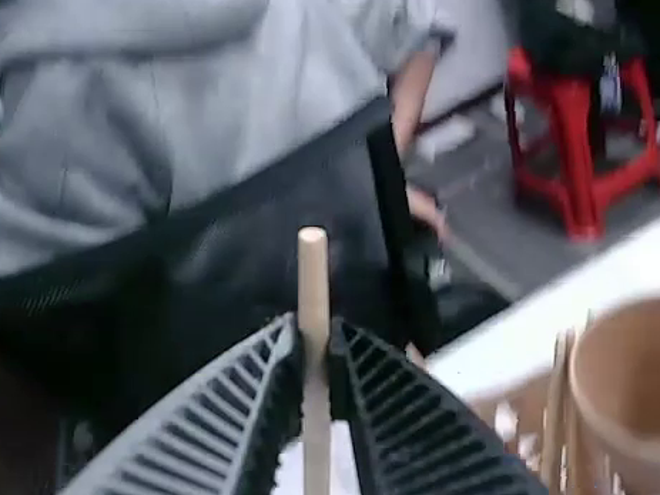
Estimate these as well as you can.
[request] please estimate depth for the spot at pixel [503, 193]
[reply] I'd estimate 1836mm.
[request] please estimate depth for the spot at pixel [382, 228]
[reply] I'd estimate 729mm.
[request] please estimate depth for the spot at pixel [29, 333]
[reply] I'd estimate 612mm.
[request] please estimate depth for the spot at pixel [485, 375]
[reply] I'd estimate 503mm.
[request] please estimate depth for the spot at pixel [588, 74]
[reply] I'd estimate 1413mm.
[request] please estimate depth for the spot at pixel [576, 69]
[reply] I'd estimate 1403mm.
